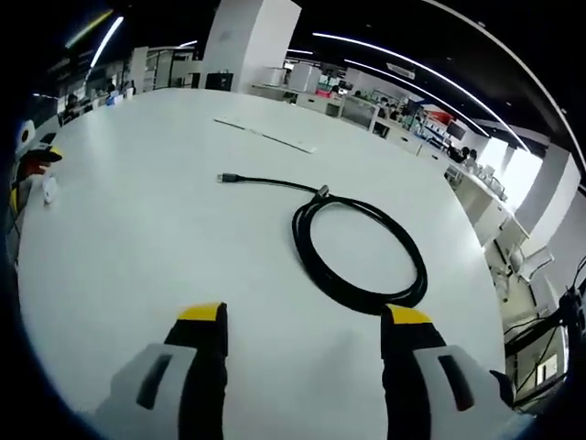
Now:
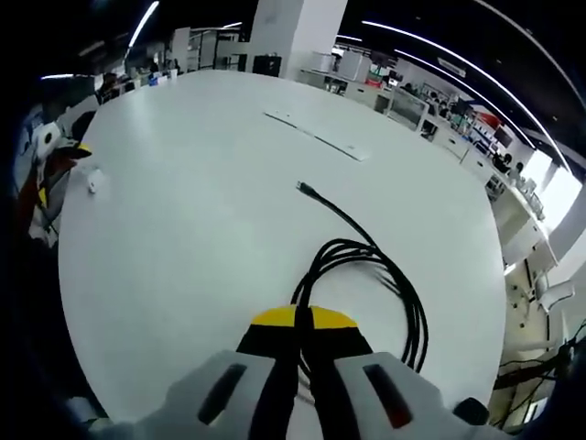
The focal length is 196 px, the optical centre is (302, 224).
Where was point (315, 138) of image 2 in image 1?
[263, 137]
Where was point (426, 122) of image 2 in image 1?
[377, 124]
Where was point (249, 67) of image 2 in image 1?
[202, 85]
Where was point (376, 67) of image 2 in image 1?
[326, 77]
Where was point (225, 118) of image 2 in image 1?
[176, 126]
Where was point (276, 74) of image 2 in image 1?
[228, 89]
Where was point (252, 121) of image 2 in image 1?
[201, 127]
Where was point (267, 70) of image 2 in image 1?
[219, 86]
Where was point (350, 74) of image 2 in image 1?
[300, 86]
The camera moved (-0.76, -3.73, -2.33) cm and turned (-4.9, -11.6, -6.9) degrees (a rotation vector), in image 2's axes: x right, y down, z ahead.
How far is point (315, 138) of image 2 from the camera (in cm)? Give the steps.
Match in image 1: (263, 137)
Lens distortion: too large to triangulate
Depth: about 40.2 cm
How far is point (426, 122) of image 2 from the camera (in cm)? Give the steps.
Match in image 1: (377, 124)
Lens distortion: too large to triangulate
Depth: about 155.3 cm
